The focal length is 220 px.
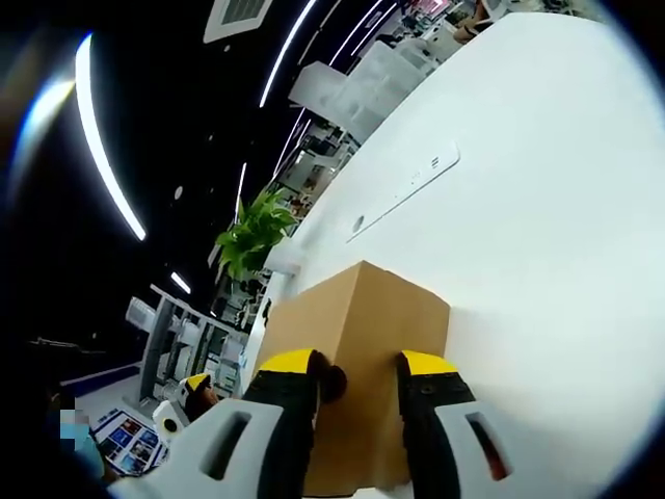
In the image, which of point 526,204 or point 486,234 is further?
point 486,234

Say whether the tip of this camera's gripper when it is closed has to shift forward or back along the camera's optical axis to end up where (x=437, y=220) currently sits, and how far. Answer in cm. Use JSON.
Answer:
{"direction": "forward", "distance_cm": 6.2}

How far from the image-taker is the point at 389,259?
0.238 meters

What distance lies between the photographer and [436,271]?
0.164 m

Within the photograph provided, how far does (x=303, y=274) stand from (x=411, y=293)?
18.57 inches

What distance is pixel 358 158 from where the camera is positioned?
0.647m

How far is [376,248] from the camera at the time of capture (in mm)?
275

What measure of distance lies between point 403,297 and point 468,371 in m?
0.062

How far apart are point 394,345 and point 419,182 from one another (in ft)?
0.677

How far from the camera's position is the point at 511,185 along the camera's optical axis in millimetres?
123

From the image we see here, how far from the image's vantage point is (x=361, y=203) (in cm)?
41.2

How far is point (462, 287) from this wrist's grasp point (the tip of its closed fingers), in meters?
0.075

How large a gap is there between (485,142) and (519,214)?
0.325 ft

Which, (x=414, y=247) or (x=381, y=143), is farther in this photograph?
(x=381, y=143)

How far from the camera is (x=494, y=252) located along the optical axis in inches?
4.77

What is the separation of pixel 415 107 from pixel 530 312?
480mm

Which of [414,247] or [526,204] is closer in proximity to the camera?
[526,204]

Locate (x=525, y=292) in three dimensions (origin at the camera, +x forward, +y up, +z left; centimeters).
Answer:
(9.0, -2.2, -9.7)

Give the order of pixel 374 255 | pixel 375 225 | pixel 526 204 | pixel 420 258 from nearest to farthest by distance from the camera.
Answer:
pixel 526 204
pixel 420 258
pixel 374 255
pixel 375 225

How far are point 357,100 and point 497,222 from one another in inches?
45.90

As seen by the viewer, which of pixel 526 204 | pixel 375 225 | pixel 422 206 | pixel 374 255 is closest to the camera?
pixel 526 204

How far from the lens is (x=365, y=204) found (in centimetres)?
39.1

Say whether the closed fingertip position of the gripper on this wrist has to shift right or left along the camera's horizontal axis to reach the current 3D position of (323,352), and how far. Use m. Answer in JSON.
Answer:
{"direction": "left", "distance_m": 0.024}

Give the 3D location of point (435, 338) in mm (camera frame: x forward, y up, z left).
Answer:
(123, -54, -55)

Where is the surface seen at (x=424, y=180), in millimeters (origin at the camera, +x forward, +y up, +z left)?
(240, 87, -91)

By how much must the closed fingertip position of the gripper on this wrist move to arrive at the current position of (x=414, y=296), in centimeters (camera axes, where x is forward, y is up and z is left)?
(0.1, 2.9, -2.9)

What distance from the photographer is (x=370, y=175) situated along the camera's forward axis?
17.53 inches
